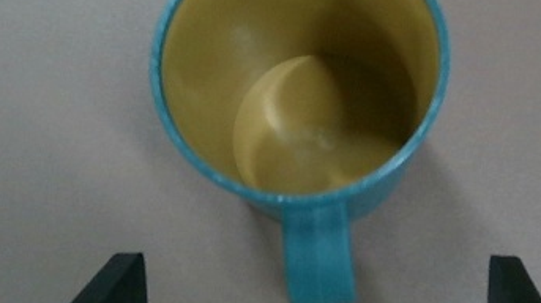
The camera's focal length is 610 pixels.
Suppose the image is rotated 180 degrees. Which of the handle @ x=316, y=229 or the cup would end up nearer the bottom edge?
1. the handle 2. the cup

2.

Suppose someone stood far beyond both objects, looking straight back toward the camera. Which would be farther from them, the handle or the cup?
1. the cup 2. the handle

2.

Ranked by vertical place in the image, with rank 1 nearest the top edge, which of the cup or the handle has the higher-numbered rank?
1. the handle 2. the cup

1.

